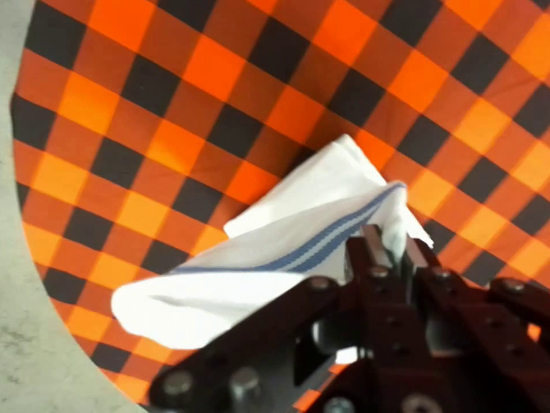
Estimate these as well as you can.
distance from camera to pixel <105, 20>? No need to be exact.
34 centimetres

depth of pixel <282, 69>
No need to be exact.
36 centimetres

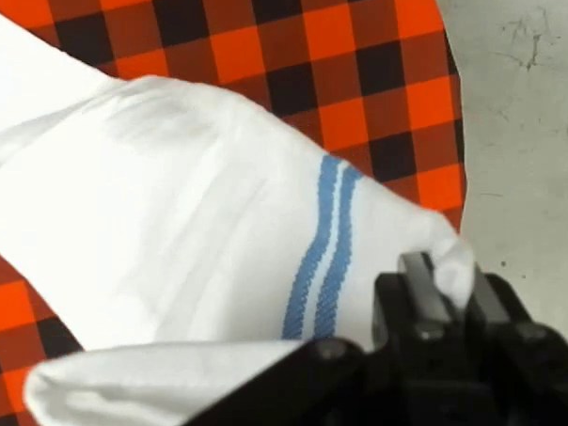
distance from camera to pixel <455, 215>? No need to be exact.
64 centimetres

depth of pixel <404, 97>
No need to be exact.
60 centimetres

